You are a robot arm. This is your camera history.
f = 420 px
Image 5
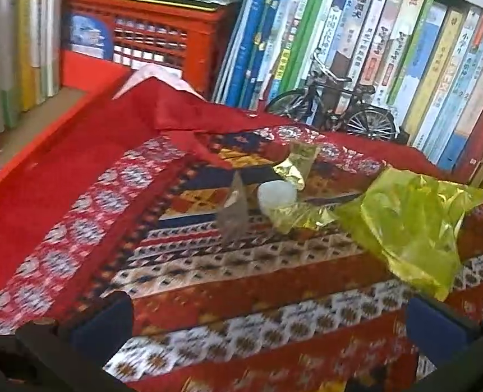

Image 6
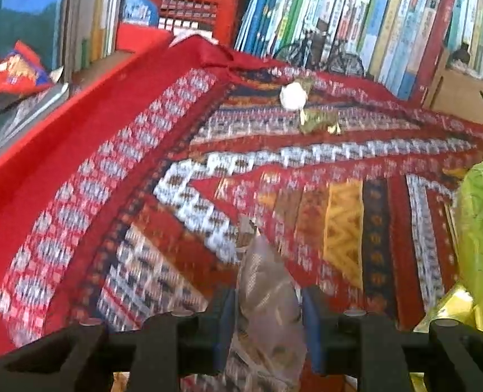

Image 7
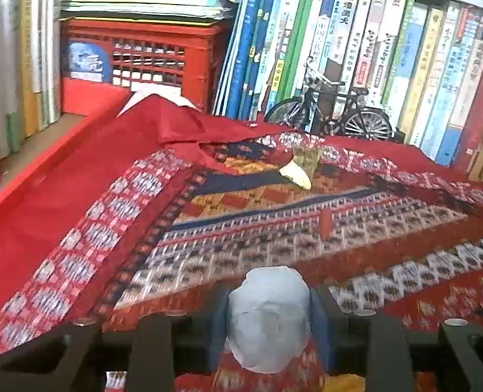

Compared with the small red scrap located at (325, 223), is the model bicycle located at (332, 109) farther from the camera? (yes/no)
Yes.
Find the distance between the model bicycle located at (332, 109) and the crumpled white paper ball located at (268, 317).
17.6 in.
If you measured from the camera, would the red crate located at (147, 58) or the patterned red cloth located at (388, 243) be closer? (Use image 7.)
The patterned red cloth.
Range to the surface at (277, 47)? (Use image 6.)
27.8 in.
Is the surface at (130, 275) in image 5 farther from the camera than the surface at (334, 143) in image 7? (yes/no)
No.
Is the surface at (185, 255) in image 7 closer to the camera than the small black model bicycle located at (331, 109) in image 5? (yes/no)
Yes.
